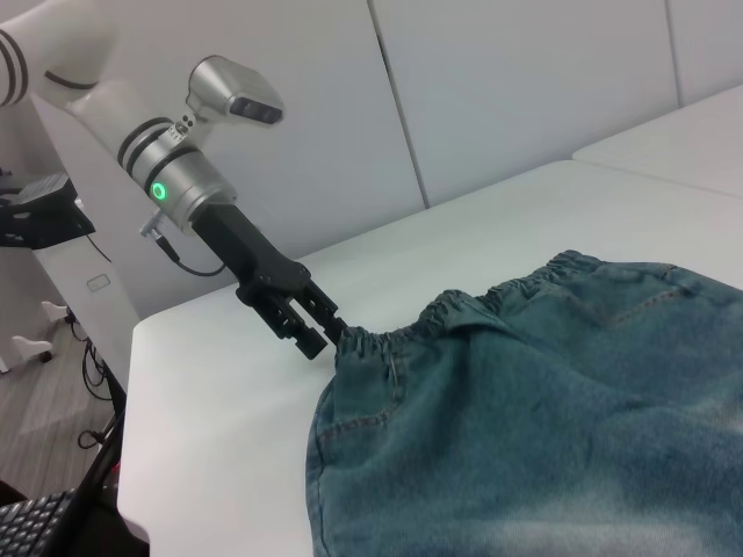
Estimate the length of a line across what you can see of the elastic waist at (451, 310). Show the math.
Real span: about 23.9 cm
Endpoints: (337, 352), (595, 258)
Apparent span = sqrt((595 - 337)^2 + (352 - 258)^2) = 275 px
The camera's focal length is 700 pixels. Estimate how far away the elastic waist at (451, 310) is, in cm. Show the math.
Distance from the camera = focal length * real span / apparent span = 700 * 23.9 / 275 = 60.8 cm
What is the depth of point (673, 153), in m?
0.821
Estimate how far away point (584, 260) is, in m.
0.620
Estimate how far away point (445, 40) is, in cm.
83.3
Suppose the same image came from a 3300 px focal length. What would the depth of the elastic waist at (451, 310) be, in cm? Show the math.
Distance from the camera = focal length * real span / apparent span = 3300 * 23.9 / 275 = 286.8 cm
